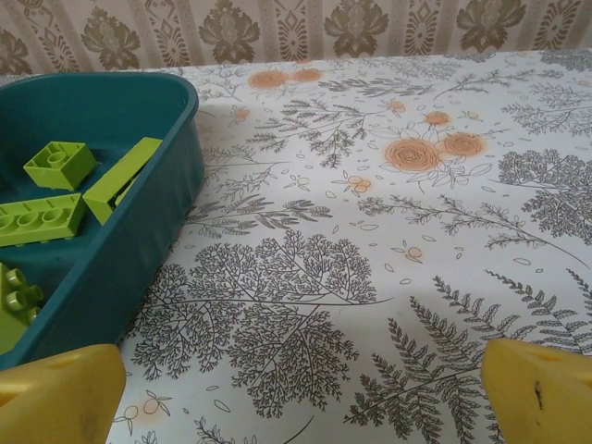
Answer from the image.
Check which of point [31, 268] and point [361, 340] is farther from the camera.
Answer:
point [31, 268]
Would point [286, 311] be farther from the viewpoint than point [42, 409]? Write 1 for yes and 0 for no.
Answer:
1
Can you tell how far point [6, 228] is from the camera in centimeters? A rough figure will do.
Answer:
23
